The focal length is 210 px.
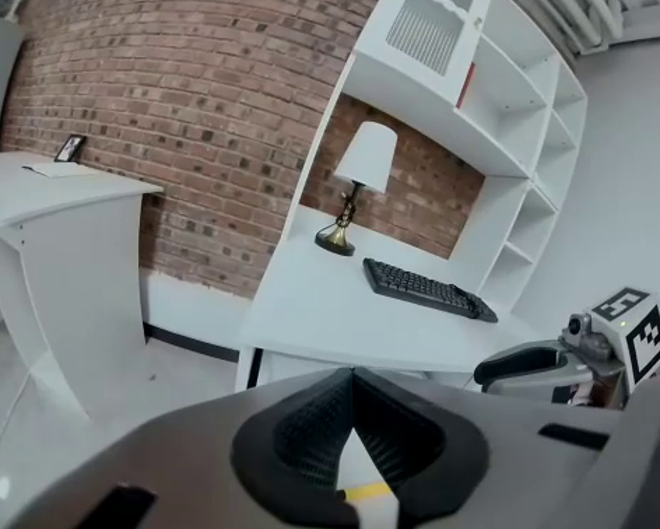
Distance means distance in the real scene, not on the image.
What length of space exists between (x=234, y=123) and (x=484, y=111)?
3.321 ft

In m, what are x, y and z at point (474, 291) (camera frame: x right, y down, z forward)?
(0.544, 0.103, 0.687)

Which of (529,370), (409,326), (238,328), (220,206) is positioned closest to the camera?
(529,370)

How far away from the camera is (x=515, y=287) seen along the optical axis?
738 millimetres

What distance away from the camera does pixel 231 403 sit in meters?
0.068

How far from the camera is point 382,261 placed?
0.794 m

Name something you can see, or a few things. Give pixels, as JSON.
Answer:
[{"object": "yellow screwdriver", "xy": [372, 489]}]

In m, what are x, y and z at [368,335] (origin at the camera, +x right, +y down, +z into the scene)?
(0.053, 0.099, 0.282)

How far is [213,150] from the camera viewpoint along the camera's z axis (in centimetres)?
69.4

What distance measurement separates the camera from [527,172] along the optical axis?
0.529 m

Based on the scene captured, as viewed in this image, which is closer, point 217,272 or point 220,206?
point 220,206

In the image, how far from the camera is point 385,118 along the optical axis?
0.704m

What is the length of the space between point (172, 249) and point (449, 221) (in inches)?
49.36

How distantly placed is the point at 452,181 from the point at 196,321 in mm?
1375

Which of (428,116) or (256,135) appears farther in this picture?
(256,135)

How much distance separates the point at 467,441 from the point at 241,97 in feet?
3.155

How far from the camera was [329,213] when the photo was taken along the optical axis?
2.720 ft

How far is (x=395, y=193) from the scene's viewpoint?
82.6 centimetres
